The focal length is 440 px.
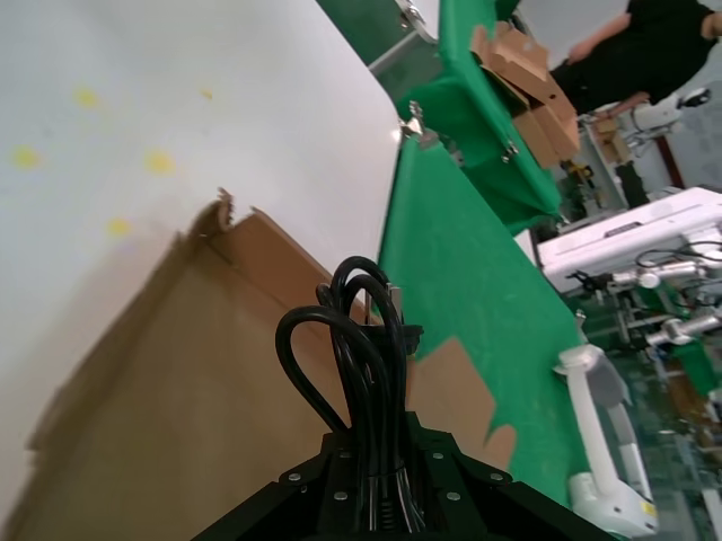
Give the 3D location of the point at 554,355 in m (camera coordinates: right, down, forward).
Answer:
(0.309, 0.134, 0.711)

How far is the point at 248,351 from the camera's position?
29.7 cm

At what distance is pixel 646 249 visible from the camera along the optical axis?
222.8 centimetres

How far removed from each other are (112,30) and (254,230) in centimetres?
17.9

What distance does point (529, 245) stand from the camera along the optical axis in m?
2.580

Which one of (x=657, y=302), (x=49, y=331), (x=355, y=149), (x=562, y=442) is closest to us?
(x=49, y=331)

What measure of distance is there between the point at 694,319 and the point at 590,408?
2096 mm

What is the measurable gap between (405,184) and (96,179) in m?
0.360

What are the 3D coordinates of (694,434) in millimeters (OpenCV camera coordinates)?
(3620, 1772, 4776)

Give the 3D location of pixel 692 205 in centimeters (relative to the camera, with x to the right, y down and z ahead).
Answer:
(164.2, -33.5, 218.2)

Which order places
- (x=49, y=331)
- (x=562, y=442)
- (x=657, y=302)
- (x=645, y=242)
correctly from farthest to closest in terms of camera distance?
(x=657, y=302)
(x=645, y=242)
(x=562, y=442)
(x=49, y=331)

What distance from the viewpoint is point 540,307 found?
2.443 feet

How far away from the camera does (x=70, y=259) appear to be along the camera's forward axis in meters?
0.234

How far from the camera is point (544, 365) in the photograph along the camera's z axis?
66.1 centimetres

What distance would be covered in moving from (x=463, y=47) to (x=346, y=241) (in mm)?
908

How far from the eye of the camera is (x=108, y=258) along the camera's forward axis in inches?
9.85

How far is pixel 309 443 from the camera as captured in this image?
1.003 feet

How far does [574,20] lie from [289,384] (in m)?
3.953

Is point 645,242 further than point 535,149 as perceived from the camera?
Yes

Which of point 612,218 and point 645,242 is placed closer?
point 645,242

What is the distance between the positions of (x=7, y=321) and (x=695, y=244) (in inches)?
100.56

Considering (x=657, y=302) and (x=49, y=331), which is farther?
(x=657, y=302)

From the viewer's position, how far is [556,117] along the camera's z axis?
4.074 ft
